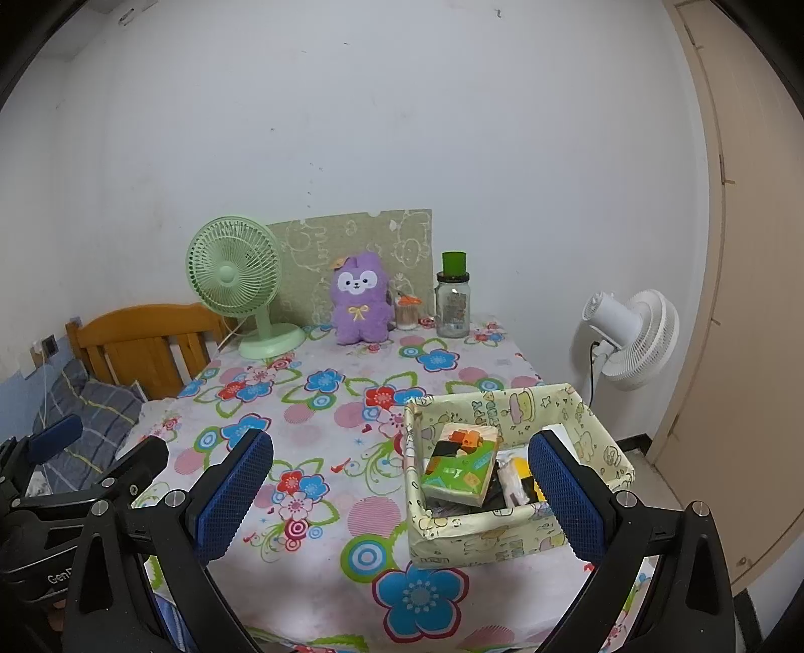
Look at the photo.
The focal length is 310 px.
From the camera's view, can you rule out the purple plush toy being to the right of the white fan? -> yes
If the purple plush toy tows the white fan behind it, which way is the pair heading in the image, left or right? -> left
